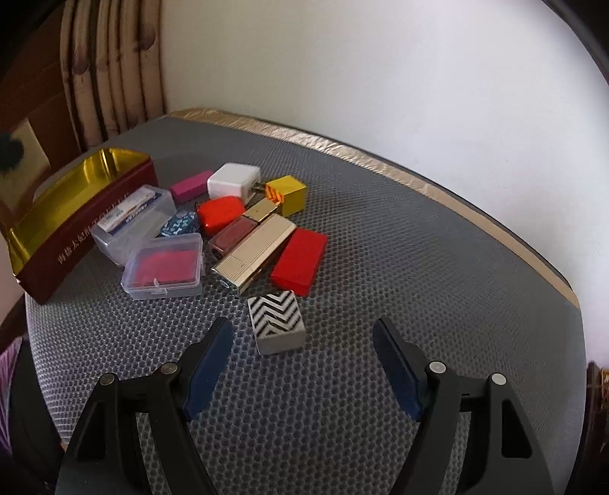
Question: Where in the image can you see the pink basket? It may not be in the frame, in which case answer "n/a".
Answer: n/a

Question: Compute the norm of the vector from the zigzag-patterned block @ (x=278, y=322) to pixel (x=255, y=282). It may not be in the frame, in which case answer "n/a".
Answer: 57 millimeters

